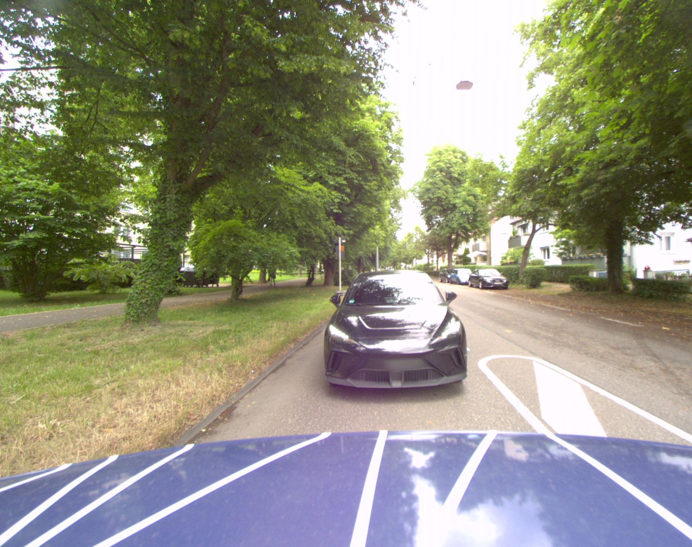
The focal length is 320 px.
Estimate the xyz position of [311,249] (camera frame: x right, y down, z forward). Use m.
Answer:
(-1.42, -1.08, 14.82)

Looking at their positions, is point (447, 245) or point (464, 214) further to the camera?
point (447, 245)

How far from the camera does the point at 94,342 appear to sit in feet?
22.2

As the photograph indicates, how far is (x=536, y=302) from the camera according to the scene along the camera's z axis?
43.2ft

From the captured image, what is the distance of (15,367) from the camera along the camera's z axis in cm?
528

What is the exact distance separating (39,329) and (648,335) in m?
14.2

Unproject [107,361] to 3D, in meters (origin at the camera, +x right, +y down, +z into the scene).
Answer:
(-3.64, 1.36, 5.54)

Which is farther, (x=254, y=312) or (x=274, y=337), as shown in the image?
(x=254, y=312)

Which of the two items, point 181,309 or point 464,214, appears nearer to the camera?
point 181,309

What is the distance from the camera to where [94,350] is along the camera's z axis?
247 inches

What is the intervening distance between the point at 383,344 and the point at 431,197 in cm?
3373

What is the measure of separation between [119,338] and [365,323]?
208 inches

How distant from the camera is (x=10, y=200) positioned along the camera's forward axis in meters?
12.8

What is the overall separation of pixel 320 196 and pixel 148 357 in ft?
32.4

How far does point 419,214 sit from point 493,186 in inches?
1031

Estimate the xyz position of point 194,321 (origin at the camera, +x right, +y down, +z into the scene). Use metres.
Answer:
(-3.95, 1.28, 9.24)

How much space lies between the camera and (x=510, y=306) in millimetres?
12329

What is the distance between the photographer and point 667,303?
9861 mm

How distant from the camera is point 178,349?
6106 millimetres

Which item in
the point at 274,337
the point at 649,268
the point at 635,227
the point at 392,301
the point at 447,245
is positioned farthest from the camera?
the point at 447,245

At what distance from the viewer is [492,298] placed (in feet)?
51.0

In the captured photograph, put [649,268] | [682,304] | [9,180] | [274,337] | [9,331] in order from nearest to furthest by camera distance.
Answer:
[274,337] → [9,331] → [682,304] → [9,180] → [649,268]

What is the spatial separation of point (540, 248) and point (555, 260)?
9.13 feet
